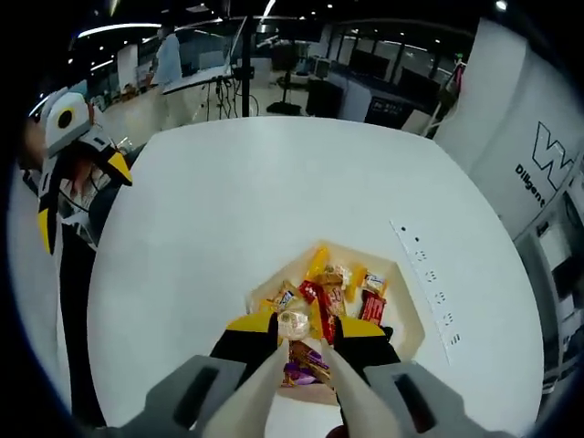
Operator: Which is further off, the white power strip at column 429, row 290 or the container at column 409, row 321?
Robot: white power strip
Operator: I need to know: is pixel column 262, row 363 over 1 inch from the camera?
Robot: yes
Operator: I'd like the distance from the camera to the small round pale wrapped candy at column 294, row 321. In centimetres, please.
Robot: 18.8
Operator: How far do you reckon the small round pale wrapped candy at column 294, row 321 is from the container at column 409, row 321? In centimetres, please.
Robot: 15.3
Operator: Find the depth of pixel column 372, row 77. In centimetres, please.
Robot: 204.4
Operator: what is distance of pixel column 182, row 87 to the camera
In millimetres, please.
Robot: 451
